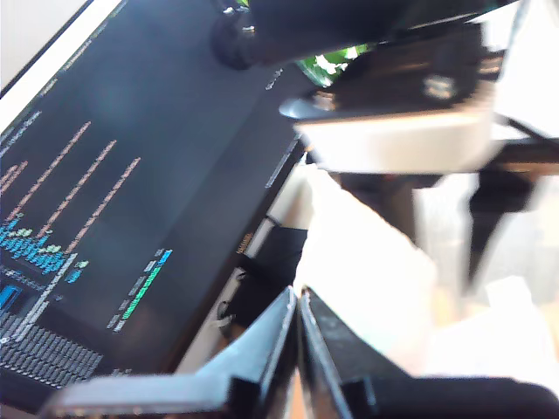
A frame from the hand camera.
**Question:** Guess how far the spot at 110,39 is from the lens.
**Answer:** 45.3 cm

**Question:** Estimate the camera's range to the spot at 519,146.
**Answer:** 19.3 cm

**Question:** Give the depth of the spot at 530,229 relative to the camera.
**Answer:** 39.7 cm

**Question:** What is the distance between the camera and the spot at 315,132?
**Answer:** 14.9 cm

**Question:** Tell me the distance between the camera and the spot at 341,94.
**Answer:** 15.1 cm

